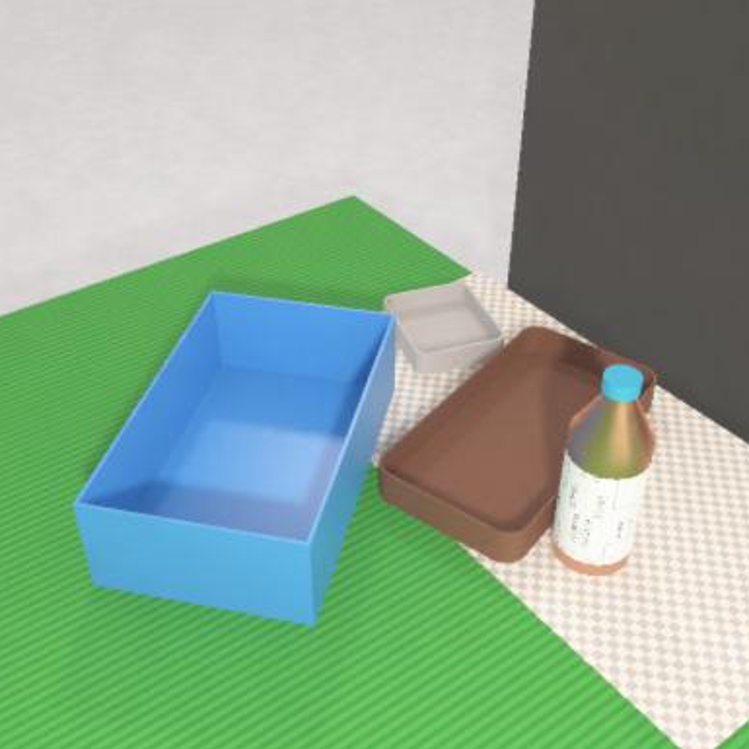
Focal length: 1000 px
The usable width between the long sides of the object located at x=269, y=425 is 19 cm.
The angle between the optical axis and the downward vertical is 52 deg.
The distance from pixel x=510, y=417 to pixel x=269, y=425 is 25 cm.
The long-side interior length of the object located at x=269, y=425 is 32 cm.
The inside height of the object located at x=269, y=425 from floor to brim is 9 cm.
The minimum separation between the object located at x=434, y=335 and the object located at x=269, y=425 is 4 cm.
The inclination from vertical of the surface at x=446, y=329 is 90 deg.
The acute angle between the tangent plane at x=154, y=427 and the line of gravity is 0 deg.
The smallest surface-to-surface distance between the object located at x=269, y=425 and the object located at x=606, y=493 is 18 cm.
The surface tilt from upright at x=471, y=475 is 90 deg.
